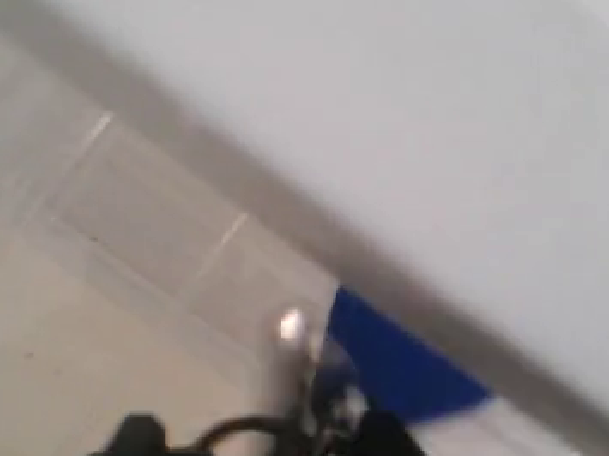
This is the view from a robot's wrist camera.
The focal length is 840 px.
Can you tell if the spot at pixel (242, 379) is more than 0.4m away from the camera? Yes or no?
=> No
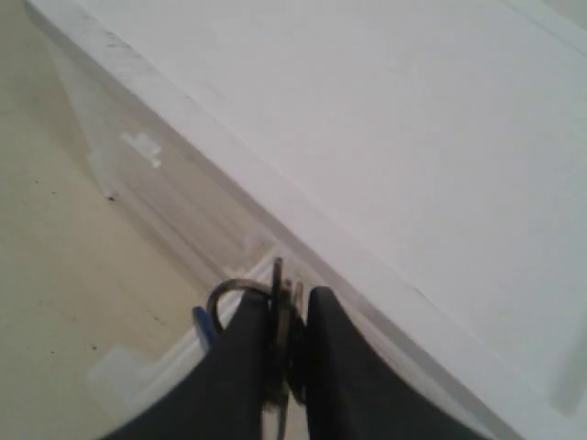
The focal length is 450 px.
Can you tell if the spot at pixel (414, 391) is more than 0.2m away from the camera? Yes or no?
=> No
